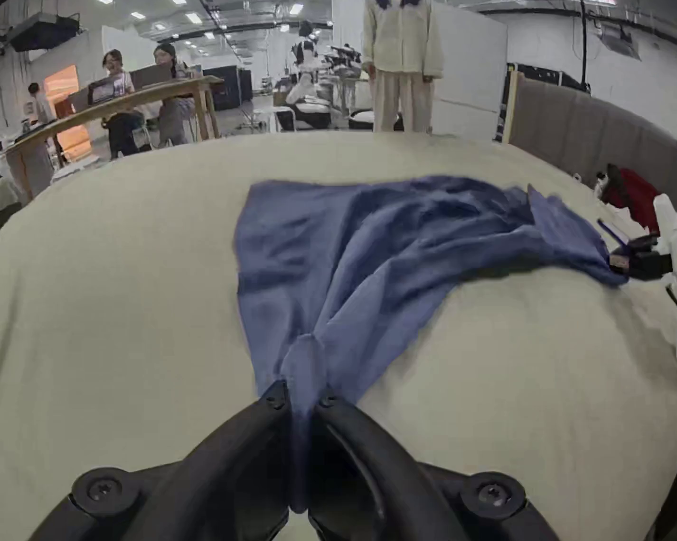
Checking: how far is the spot at [180, 109] from my camera right now? Measure in cm.

166 cm.

Checking: how far is the spot at [426, 107] from my camera right now? Measure in cm.

138 cm.

Checking: how far is the spot at [251, 422] from my camera right now? Measure in cm.

8 cm.

